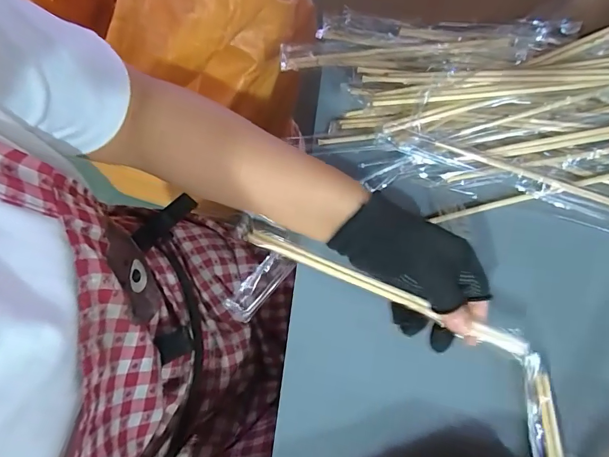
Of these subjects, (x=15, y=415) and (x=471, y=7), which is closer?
(x=15, y=415)

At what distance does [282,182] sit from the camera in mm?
304

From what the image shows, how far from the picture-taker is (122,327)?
27.1cm

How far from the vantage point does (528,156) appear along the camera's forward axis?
1.264 feet

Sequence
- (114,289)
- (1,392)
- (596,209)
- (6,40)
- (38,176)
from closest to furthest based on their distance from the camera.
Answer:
(1,392) < (6,40) < (38,176) < (114,289) < (596,209)

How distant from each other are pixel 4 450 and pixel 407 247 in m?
0.250

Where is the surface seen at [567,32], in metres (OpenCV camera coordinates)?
(0.275, -0.205, 0.409)

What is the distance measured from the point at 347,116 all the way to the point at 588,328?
1.005ft

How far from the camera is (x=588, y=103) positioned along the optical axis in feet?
1.279

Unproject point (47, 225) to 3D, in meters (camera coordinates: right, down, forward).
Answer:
(-0.149, -0.002, 0.227)

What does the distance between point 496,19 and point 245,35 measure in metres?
0.305

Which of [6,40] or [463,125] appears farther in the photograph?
[463,125]

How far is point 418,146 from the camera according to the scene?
394 mm

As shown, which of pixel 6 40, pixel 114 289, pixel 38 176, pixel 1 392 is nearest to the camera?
pixel 1 392

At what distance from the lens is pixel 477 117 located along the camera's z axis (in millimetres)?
397

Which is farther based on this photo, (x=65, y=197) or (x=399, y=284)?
(x=399, y=284)

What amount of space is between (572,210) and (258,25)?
42.7 cm

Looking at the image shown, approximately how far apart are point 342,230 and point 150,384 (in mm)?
188

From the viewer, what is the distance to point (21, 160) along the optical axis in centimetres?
22.2

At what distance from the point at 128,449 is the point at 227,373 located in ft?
0.453

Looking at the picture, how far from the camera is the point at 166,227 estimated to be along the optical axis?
1.551 ft

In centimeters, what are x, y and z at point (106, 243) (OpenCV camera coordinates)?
(-14.2, 1.0, 28.0)

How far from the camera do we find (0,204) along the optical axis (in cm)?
20.3
